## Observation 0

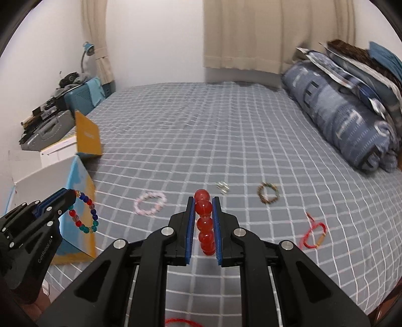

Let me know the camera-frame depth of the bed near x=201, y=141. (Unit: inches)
roughly 21.6 in

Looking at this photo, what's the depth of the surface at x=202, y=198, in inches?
roughly 4.8 in

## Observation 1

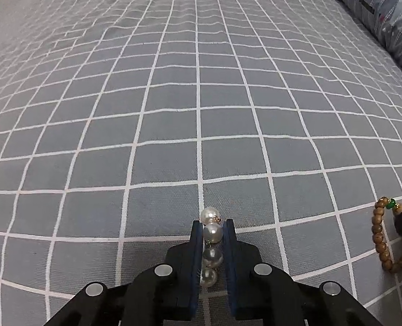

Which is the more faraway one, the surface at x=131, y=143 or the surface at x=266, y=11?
the surface at x=266, y=11

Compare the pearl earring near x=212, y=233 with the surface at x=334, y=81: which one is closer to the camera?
the pearl earring near x=212, y=233

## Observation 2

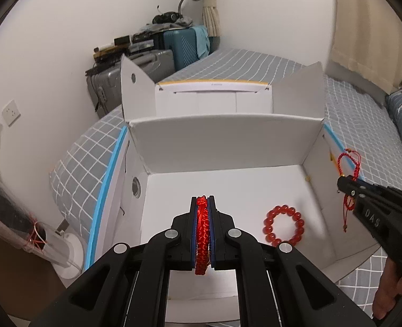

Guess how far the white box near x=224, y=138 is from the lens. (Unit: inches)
roughly 9.9 in

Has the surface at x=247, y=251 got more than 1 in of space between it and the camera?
yes

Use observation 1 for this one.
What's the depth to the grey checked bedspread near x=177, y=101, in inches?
roughly 7.8 in

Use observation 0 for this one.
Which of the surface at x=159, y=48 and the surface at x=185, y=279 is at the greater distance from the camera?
the surface at x=159, y=48

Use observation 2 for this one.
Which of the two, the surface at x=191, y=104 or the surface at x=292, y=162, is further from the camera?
the surface at x=191, y=104

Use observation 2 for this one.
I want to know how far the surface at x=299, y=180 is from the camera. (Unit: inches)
roughly 11.2 in

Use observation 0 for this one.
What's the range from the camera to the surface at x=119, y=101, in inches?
roughly 37.0 in

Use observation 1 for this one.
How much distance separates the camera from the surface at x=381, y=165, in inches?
roughly 6.6 in

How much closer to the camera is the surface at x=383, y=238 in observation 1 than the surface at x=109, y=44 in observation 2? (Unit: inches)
17.6 in

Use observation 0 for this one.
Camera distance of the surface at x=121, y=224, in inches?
roughly 11.3 in

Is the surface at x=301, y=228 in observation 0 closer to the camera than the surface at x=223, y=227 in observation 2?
no

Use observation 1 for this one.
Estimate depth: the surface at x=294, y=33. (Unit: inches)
roughly 13.4 in

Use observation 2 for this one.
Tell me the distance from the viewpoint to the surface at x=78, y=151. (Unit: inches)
roughly 13.9 in

